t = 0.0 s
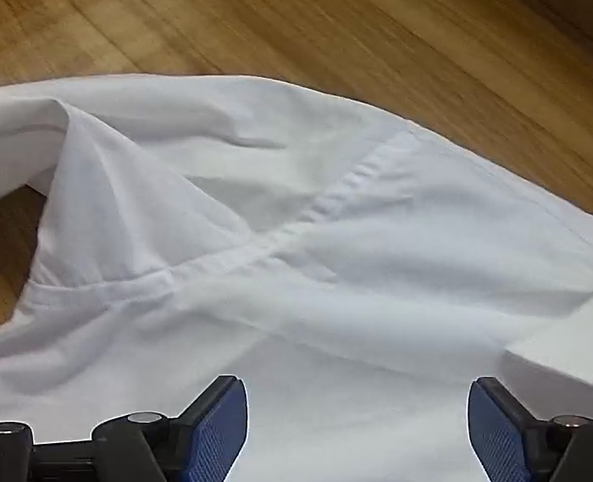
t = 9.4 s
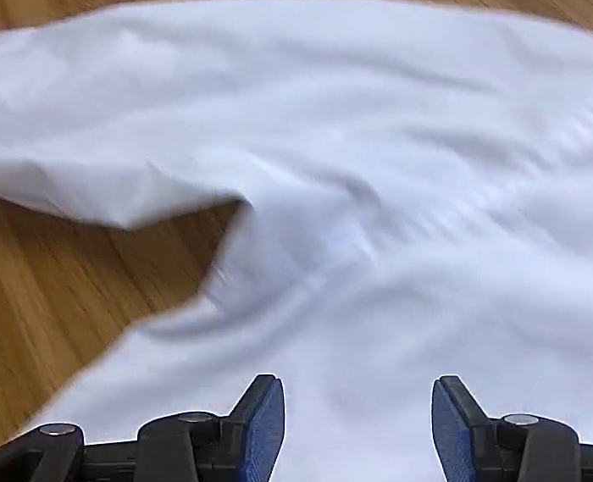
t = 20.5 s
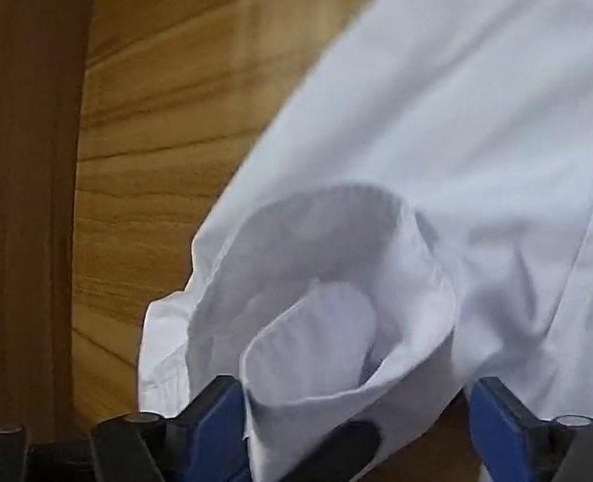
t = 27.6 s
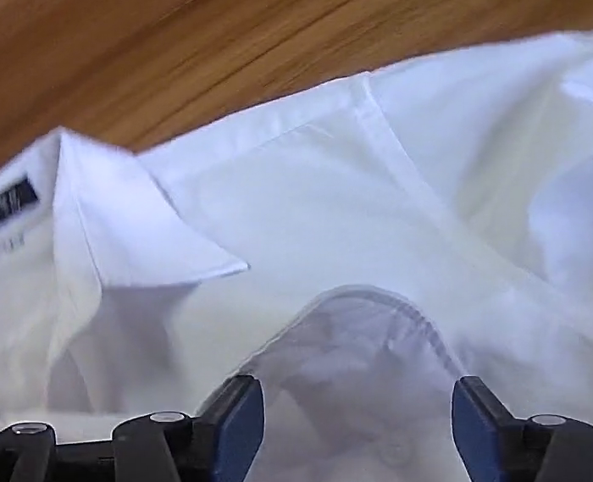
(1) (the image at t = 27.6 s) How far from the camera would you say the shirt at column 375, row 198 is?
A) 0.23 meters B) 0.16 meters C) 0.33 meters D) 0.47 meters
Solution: A
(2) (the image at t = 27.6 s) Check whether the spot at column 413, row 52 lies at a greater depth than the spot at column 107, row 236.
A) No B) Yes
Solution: B
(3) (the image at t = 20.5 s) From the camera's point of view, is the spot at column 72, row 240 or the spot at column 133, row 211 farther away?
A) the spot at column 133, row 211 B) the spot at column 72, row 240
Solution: B
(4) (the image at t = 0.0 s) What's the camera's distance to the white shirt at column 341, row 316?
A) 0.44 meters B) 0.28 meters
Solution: B
